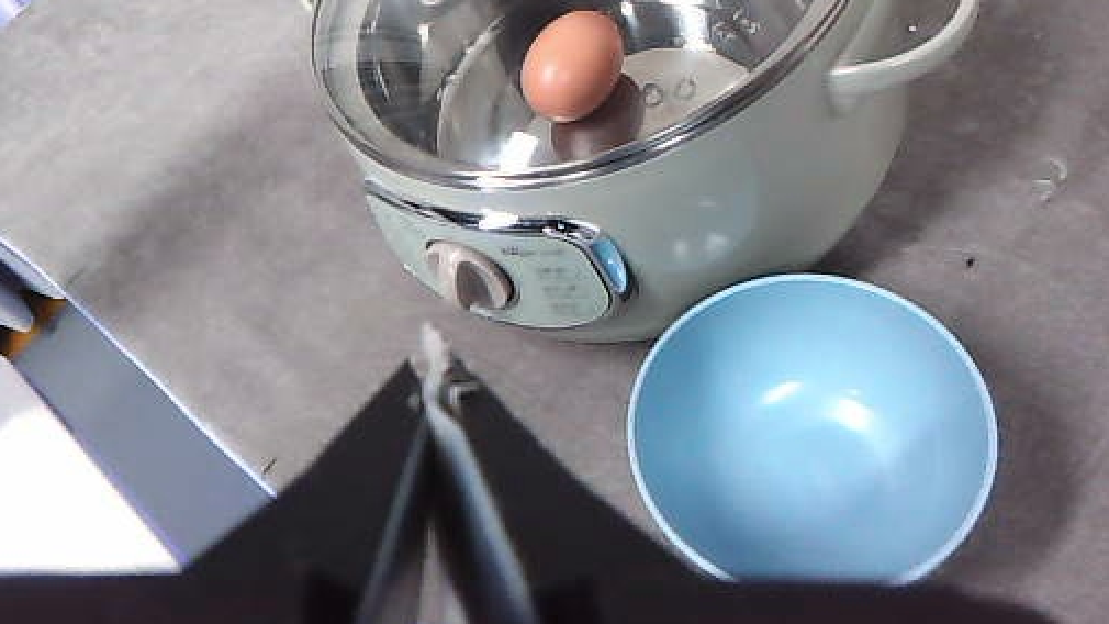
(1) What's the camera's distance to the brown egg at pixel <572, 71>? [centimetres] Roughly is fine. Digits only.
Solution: 45
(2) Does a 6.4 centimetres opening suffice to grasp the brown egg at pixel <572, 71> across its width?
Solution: Yes
